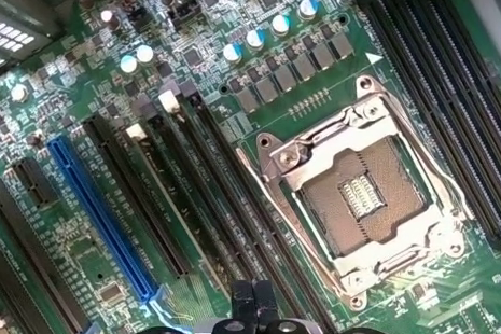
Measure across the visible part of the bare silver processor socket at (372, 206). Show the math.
Physical size: about 8.5 cm
Endpoints: (317, 124), (413, 266)
Size in pixels = sqrt((413 - 317)^2 + (266 - 124)^2) = 171 px
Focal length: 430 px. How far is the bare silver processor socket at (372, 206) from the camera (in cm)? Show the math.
Depth = focal length * physical size / size in pixels = 430 * 8.5 / 171 = 21.4 cm
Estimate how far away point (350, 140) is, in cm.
20.0
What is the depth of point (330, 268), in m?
0.212
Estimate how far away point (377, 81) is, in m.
0.206
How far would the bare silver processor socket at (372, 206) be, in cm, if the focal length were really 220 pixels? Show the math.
Depth = focal length * physical size / size in pixels = 220 * 8.5 / 171 = 10.9 cm
